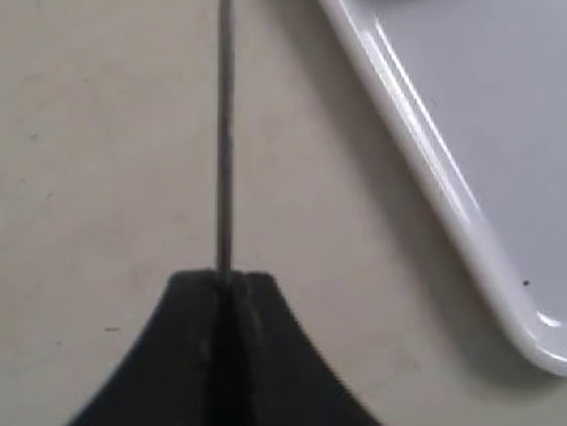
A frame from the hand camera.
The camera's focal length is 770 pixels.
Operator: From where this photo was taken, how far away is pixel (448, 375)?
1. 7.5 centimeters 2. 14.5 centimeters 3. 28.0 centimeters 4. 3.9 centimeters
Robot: 3
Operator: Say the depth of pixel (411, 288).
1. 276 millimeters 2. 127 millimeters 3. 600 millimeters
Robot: 1
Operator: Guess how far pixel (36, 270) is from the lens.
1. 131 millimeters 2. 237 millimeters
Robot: 2
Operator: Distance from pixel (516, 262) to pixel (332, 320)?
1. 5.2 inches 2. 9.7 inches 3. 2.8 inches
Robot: 3
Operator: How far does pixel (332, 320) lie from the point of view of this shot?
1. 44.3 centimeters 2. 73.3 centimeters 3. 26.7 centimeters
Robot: 3
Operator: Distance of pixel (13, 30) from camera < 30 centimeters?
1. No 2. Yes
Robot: 2
